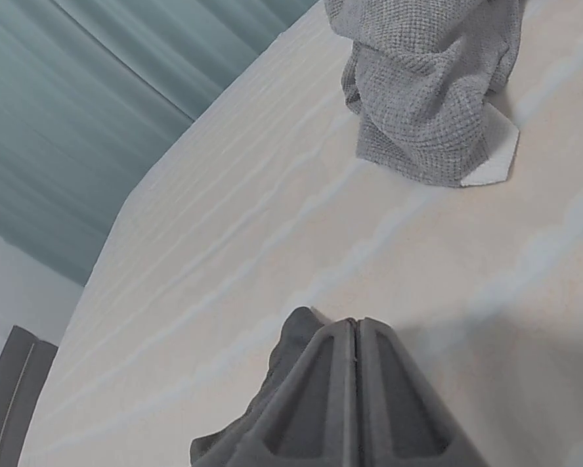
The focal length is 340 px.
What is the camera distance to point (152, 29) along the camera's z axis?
1.197 m

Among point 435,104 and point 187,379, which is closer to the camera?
point 435,104

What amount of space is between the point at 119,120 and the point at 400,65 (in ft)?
5.418

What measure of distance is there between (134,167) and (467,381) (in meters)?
1.837

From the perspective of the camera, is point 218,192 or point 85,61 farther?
point 85,61

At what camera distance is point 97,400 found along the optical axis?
437 mm

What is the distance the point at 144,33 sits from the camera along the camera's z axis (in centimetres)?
120.8

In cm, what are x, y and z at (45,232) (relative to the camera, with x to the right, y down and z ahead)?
(-161.9, 7.0, 205.4)

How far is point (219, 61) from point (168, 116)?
0.369 m

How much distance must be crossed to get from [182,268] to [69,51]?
143.1 cm

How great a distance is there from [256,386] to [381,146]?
175mm

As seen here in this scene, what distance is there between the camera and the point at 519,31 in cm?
18.4

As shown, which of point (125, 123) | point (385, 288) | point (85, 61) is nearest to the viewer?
point (385, 288)

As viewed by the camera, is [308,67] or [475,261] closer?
[475,261]

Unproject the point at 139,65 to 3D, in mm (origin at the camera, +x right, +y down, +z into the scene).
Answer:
(-678, -680, 1300)

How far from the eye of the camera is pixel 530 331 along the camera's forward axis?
11.6 cm

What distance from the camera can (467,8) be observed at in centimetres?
16.2

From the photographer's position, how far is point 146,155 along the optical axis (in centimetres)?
164.1

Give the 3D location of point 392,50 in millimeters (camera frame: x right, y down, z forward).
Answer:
(53, -95, 157)

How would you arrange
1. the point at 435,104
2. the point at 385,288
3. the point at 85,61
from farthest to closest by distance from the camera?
the point at 85,61
the point at 385,288
the point at 435,104

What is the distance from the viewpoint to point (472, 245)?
154 millimetres

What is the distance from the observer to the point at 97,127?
152.0cm

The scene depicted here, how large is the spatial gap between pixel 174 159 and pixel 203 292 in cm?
67.7
